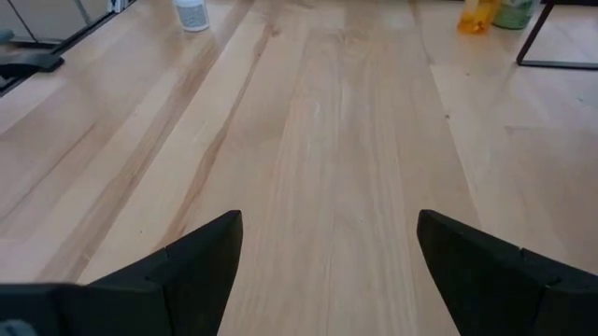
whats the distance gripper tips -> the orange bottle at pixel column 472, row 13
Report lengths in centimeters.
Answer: Distance from the claw tips to the orange bottle at pixel column 472, row 13 is estimated at 39.1 cm.
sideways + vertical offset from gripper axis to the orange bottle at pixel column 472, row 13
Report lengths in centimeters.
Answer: To center the orange bottle at pixel column 472, row 13 on the tool axis, the gripper moves 19.9 cm right and 10.6 cm up.
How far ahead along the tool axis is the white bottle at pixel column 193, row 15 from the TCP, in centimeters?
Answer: Counting only the direction the gripper points, the white bottle at pixel column 193, row 15 is ahead of the jaw tips by 31.8 cm.
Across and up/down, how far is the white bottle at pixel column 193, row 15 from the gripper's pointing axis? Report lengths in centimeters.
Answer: The alignment correction needed for the white bottle at pixel column 193, row 15 in the gripper frame is 14.4 cm left and 10.4 cm up.
